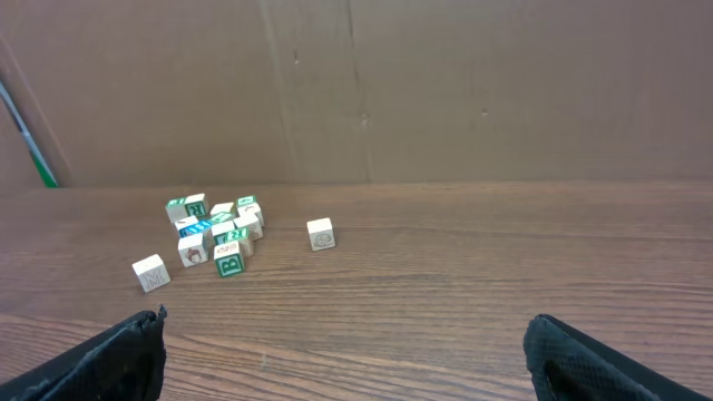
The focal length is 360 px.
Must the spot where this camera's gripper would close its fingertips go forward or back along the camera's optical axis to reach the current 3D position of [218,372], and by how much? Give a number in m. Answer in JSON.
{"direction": "forward", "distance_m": 0.220}

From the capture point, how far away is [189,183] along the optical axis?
786 millimetres

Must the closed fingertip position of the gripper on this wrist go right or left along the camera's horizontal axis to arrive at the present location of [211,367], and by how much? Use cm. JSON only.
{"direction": "left", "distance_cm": 12.7}

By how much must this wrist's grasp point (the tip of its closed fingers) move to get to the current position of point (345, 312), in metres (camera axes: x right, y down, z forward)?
(-0.007, 0.079, 0.269)

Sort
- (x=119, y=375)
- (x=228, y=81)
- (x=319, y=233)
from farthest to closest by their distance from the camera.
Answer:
(x=228, y=81) → (x=319, y=233) → (x=119, y=375)

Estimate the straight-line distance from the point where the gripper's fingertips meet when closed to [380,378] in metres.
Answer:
0.225

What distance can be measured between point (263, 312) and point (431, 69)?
16.37 inches

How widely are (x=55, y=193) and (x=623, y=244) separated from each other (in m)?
1.094

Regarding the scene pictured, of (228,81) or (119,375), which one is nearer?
(119,375)

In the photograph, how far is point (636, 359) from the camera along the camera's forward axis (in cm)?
27.5

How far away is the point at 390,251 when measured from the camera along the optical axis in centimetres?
45.0

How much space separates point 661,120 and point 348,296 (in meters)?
0.496

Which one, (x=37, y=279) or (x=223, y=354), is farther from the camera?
(x=37, y=279)

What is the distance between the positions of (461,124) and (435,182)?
0.355 ft

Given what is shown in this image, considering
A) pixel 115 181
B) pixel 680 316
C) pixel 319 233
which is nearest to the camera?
pixel 680 316

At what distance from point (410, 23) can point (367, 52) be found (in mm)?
77

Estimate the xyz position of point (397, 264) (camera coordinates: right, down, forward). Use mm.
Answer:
(51, 77, 424)

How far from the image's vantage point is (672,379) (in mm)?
258

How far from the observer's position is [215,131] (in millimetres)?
704

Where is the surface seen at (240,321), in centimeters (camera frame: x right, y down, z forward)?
(-11.7, 12.6, 37.1)

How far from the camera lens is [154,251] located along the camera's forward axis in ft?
1.727

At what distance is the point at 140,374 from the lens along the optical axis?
85 millimetres

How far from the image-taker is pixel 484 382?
0.274 meters

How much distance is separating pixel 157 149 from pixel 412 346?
27.49 inches

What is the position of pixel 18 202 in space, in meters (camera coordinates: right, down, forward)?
(-0.758, 0.007, 0.811)

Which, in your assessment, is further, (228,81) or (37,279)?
(228,81)

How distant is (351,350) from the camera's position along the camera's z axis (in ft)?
1.046
